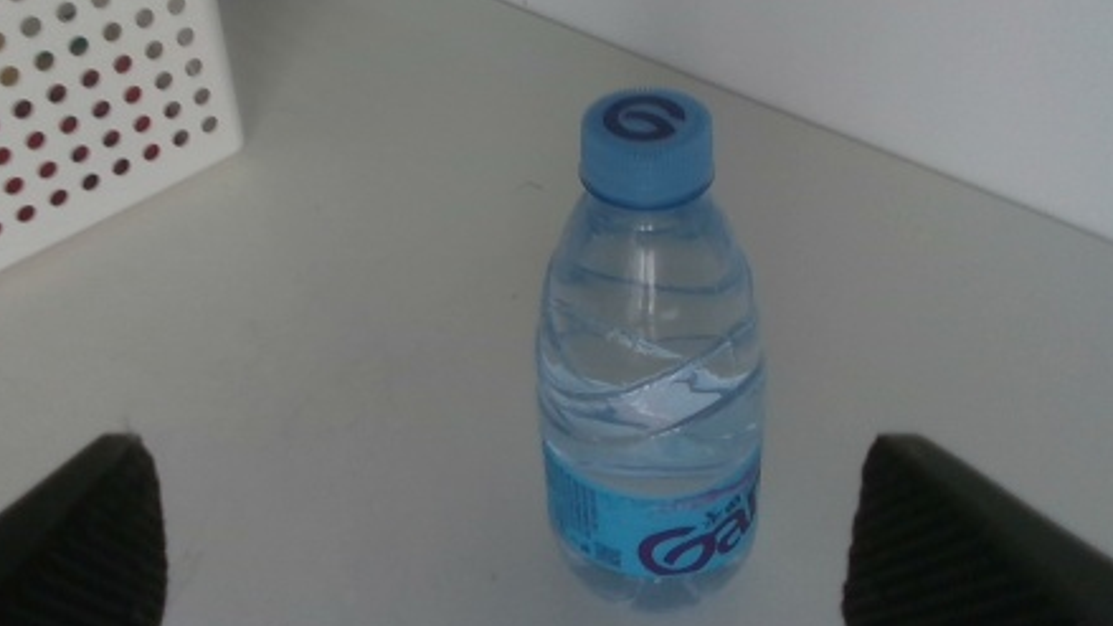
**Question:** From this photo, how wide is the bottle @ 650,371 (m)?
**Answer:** The width of the bottle @ 650,371 is 0.058 m.

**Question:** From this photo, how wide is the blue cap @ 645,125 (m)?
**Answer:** The width of the blue cap @ 645,125 is 0.031 m.

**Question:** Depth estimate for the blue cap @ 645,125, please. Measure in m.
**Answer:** The blue cap @ 645,125 appears at a camera distance of 0.280 m.

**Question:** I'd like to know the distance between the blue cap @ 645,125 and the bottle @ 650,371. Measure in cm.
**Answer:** The 3D distance between the blue cap @ 645,125 and the bottle @ 650,371 comes to 6.2 cm.

